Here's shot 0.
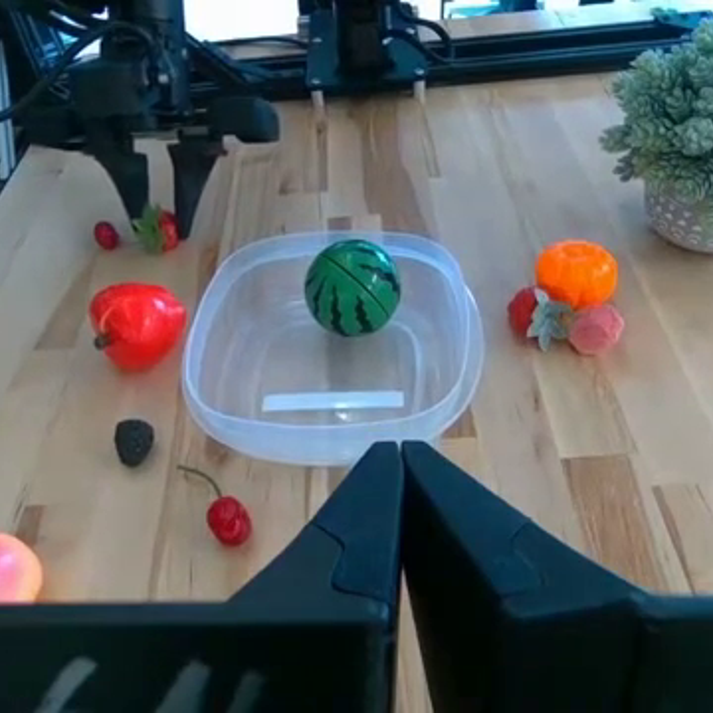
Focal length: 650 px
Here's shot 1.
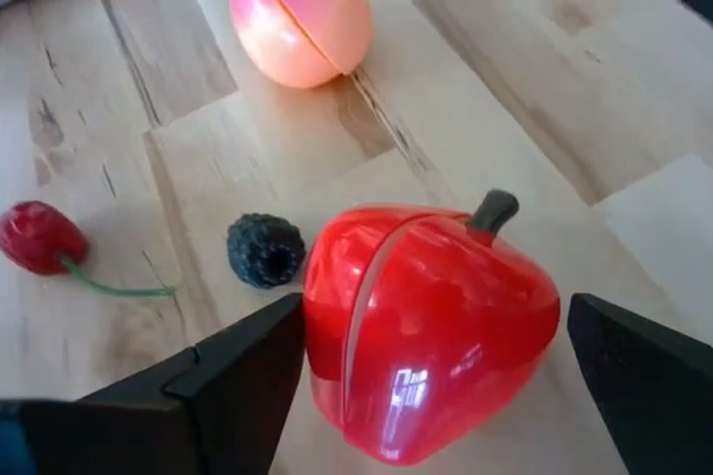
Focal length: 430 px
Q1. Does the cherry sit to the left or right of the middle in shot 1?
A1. left

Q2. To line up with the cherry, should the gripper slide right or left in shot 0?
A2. left

